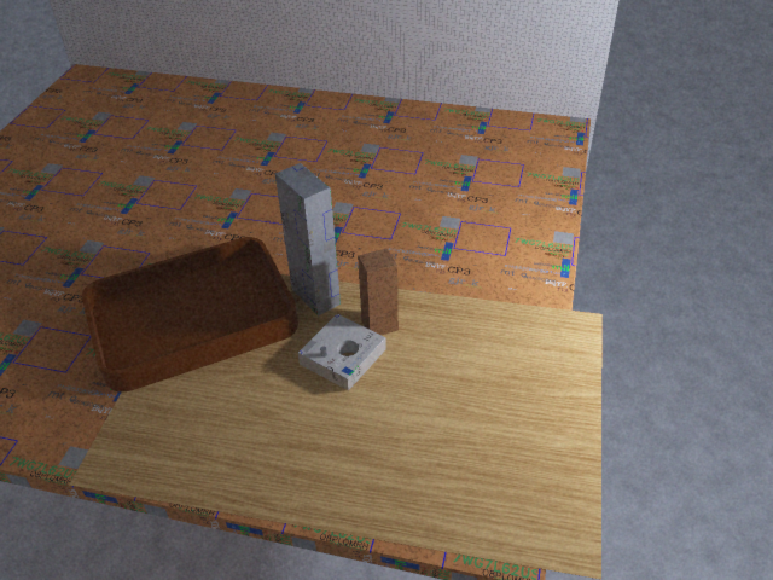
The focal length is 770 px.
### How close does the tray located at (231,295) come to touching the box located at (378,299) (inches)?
3.8

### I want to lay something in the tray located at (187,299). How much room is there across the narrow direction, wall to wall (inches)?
7.7

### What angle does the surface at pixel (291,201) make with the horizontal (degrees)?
90

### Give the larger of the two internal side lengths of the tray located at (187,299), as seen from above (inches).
10.9

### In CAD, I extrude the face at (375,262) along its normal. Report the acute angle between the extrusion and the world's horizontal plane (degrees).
89

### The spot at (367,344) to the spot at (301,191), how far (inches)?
9.4

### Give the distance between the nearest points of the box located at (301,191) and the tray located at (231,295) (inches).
0.6

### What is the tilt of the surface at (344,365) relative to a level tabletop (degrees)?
0

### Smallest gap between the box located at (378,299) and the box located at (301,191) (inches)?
2.0

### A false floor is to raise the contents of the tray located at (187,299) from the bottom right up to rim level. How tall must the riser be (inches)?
1.3

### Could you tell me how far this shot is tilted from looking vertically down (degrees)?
46

